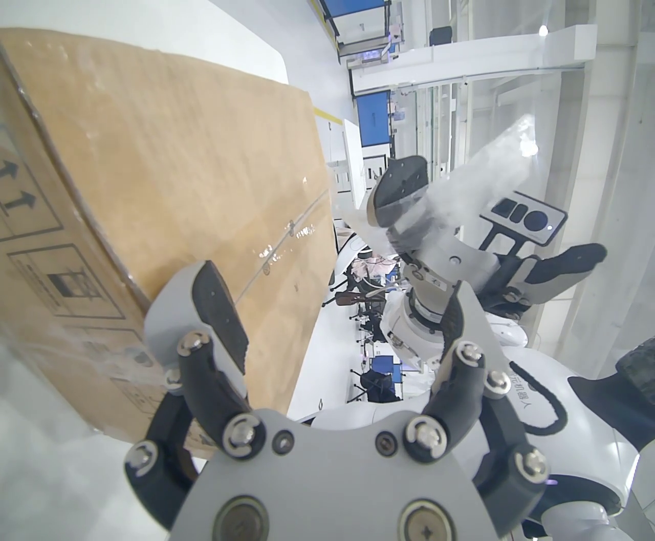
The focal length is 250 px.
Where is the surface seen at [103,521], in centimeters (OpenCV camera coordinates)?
(-20.9, 22.7, 19.1)

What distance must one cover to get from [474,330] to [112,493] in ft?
1.104

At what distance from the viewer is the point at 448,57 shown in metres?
4.375

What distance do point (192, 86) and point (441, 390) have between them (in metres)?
0.164

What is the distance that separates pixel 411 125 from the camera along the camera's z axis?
6015mm

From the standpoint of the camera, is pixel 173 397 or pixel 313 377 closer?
pixel 173 397

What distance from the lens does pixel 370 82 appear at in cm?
522.5

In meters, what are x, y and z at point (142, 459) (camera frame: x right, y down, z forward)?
(-0.051, 0.051, 0.061)

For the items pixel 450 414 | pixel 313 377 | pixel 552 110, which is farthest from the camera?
pixel 552 110

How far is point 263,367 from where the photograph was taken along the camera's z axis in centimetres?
16.9

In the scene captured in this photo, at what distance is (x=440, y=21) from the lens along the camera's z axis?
14.479 feet

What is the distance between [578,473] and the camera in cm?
31.4

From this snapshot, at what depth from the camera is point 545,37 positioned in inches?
133.42

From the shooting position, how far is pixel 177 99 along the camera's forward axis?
10.2 centimetres

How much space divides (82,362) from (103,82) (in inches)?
5.22

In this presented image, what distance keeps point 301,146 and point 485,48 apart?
5.950m

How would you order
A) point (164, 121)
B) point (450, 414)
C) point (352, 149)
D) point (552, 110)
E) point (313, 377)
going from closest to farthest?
point (450, 414) < point (164, 121) < point (352, 149) < point (313, 377) < point (552, 110)

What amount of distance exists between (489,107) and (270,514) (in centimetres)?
721.0

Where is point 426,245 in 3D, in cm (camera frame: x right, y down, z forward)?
(7.5, -2.0, 19.9)

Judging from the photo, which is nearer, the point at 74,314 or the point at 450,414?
the point at 450,414

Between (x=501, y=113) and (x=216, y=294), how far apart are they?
23.305ft

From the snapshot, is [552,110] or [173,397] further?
[552,110]

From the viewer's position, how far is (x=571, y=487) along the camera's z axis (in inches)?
12.38
